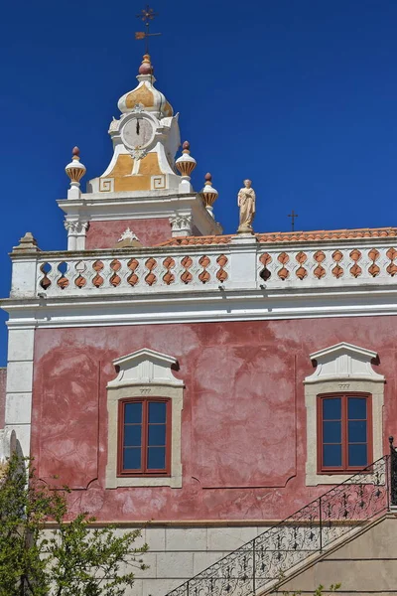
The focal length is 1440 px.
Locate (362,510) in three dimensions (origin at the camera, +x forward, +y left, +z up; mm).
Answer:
(23656, -2699, -3482)

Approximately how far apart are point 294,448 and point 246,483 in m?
1.01

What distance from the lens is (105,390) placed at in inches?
1009

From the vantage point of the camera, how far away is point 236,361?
25328 mm

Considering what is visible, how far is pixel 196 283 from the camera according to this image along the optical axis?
2578cm

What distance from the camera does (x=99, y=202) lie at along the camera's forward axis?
124ft

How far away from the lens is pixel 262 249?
1012 inches

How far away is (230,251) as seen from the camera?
25.8 m

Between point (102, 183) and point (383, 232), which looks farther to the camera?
point (102, 183)

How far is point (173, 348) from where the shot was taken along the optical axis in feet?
84.0

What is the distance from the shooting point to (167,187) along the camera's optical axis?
37.8m

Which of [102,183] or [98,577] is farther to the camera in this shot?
[102,183]

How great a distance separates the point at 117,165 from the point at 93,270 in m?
12.3

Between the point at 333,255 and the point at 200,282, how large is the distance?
7.95ft

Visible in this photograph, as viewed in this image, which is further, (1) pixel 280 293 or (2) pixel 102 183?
(2) pixel 102 183

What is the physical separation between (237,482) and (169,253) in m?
4.33

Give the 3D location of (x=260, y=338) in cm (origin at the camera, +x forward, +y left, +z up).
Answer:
(2533, -109, -71)

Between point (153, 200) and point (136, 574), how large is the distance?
15.0 meters

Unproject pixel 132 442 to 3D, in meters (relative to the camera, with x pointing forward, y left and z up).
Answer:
(25.22, 1.16, -2.53)

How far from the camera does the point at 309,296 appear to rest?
82.5 feet

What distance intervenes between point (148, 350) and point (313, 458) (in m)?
3.54
